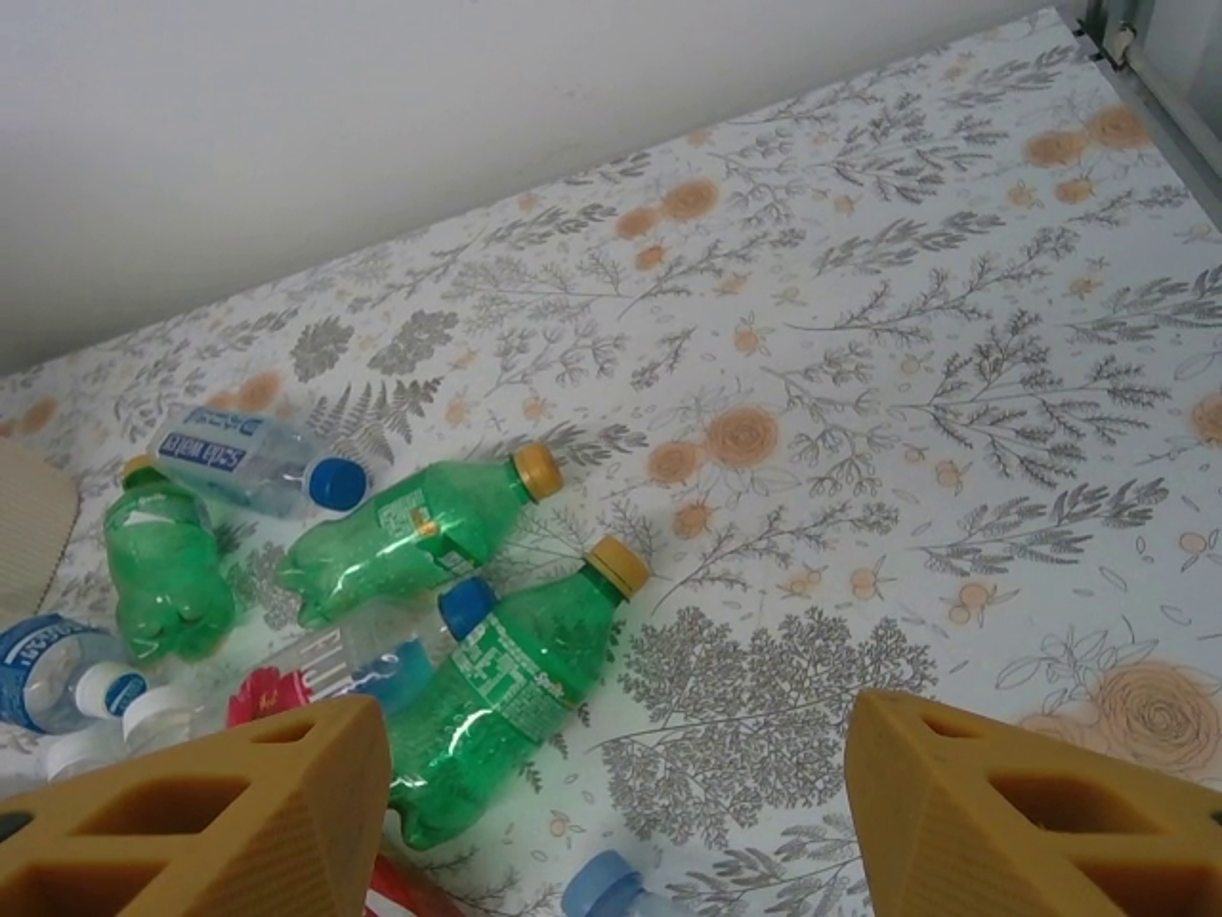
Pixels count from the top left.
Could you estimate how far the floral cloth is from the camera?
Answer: 0.418 meters
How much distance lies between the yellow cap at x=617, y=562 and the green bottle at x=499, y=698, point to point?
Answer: 0.081 meters
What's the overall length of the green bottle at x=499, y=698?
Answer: 0.154 meters
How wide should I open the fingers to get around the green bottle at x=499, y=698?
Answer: 0.056 meters
